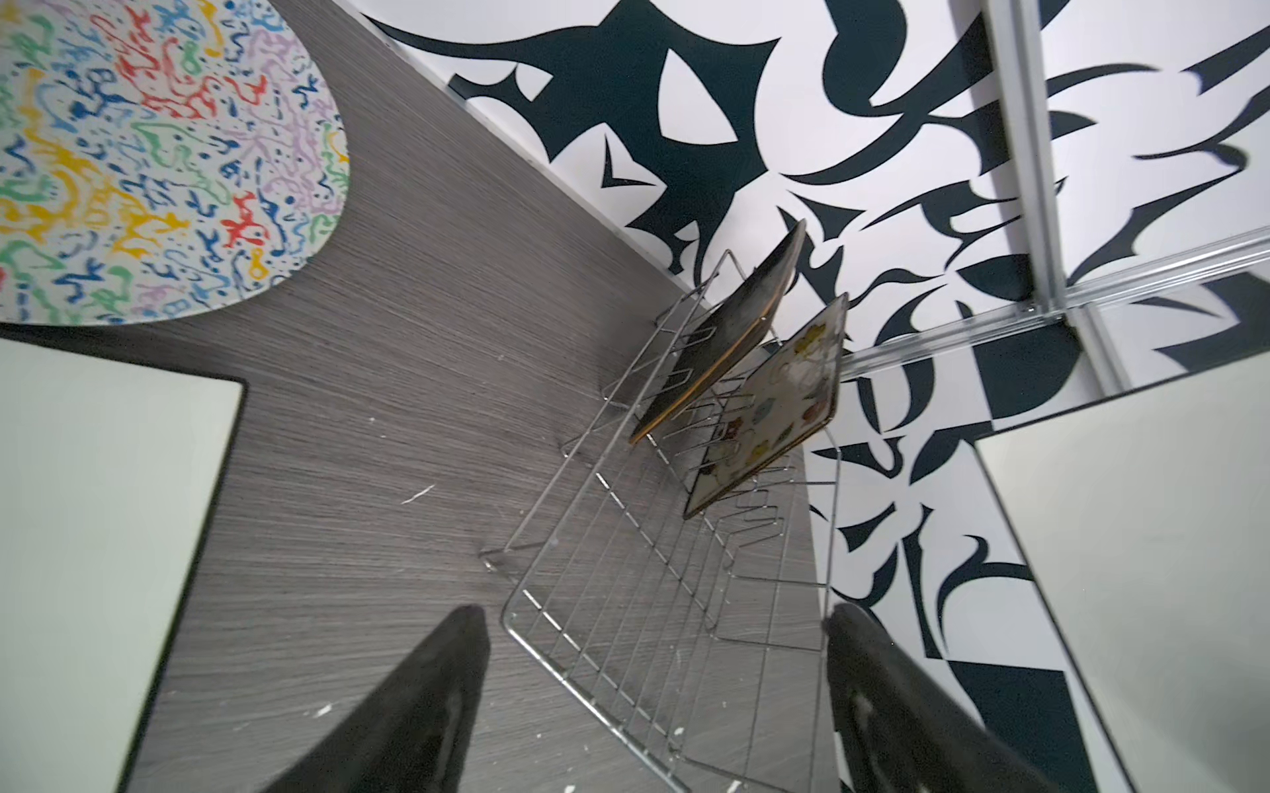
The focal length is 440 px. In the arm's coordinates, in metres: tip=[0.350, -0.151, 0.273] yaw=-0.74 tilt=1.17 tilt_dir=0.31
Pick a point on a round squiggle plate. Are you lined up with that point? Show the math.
Round squiggle plate: pixel (174, 152)
Spot straight below the gripper: (287, 629)
Error right in the picture ~ -0.122 m
Error up in the picture ~ 0.221 m
Picture right, in the arm's axes = (cos(yaw), sin(yaw)) = (cos(-0.74), sin(-0.74)) = (0.738, -0.674)
Picture up, in the arm's axes = (-sin(yaw), cos(yaw)) = (0.674, 0.738)
Move = error right * picture right + error up * picture up = -0.122 * (0.738, -0.674) + 0.221 * (0.674, 0.738) = (0.059, 0.245) m
Goal = tip + move = (0.350, -0.151) + (0.059, 0.245) = (0.409, 0.094) m
Length of the move = sqrt(0.059**2 + 0.245**2) = 0.252 m
Lined up (within 0.02 m)? 0.252 >= 0.02, so no
